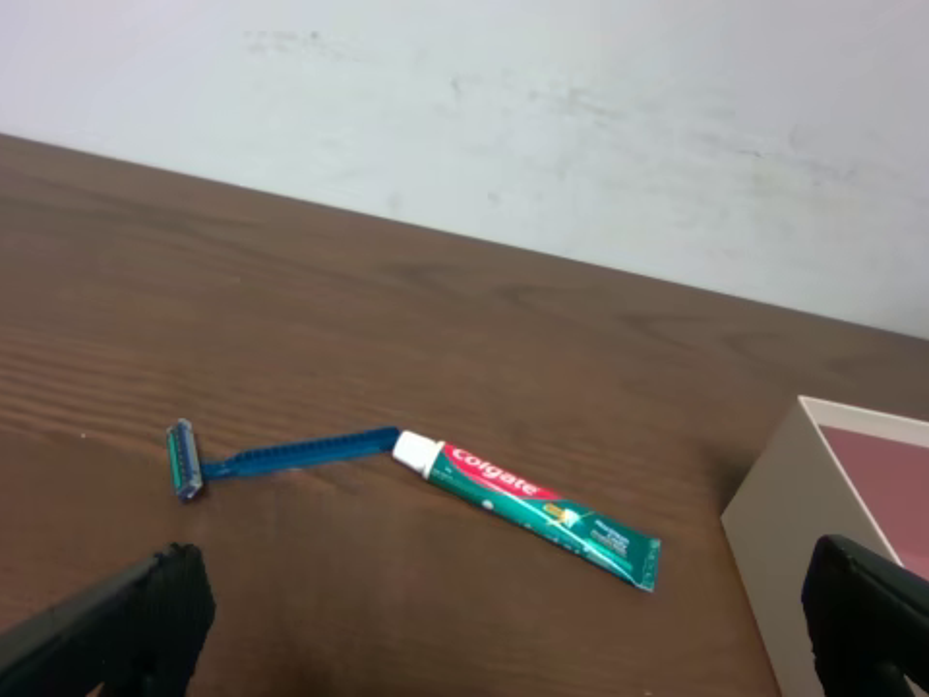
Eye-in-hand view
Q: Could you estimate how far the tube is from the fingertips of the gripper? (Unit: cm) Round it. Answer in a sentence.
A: The tube is 23 cm away.
